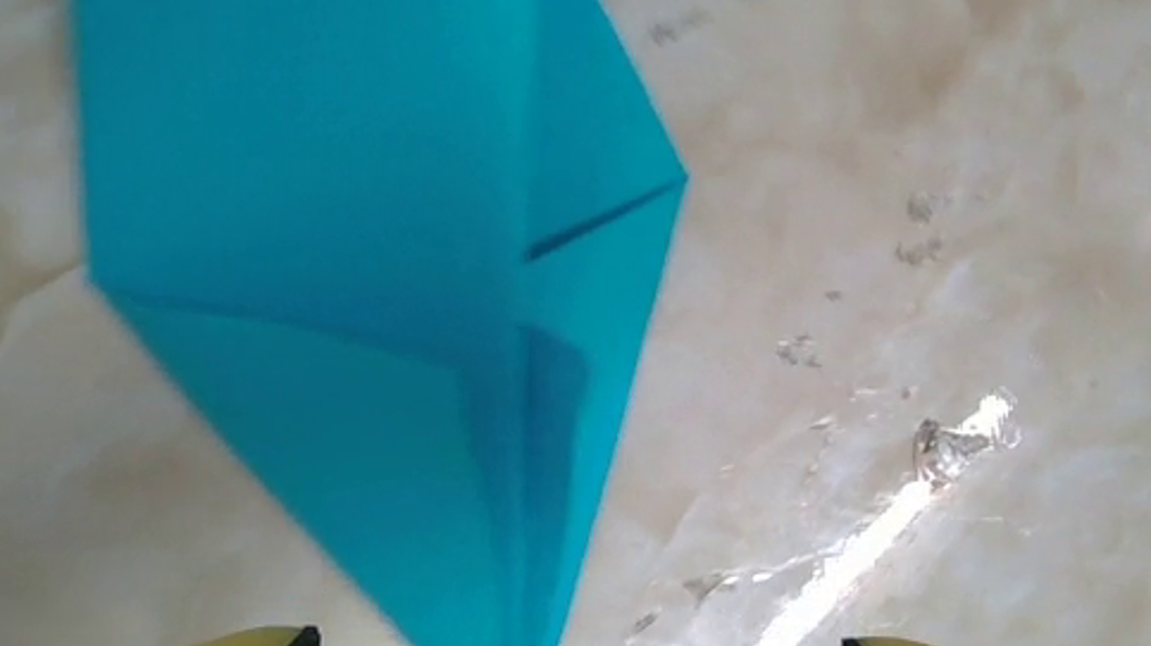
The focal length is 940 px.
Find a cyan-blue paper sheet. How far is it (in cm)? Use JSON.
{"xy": [384, 175], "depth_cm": 17.4}
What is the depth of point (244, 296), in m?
0.186
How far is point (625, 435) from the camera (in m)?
0.207
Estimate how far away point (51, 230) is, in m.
0.194
